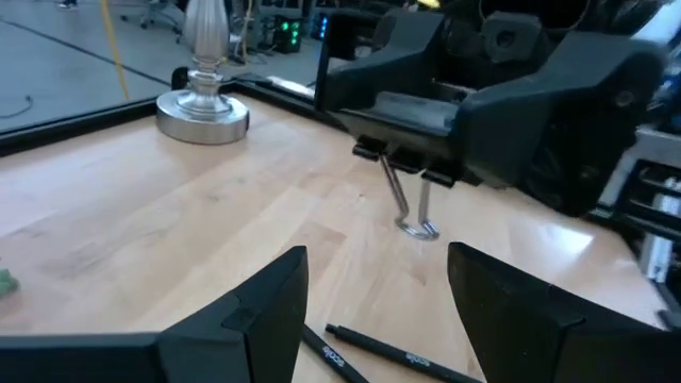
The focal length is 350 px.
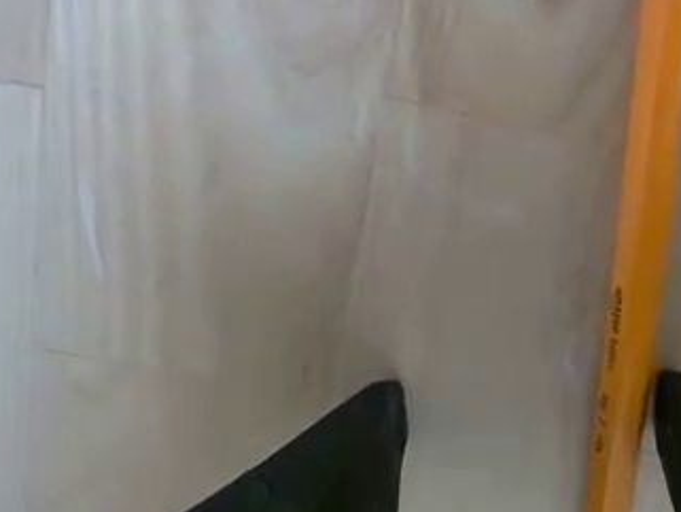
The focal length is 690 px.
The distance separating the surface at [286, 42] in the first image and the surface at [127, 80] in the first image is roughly two hundred fifty-five centimetres.
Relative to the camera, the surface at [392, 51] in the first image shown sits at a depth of twelve centimetres.
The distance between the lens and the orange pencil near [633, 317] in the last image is eight centimetres.
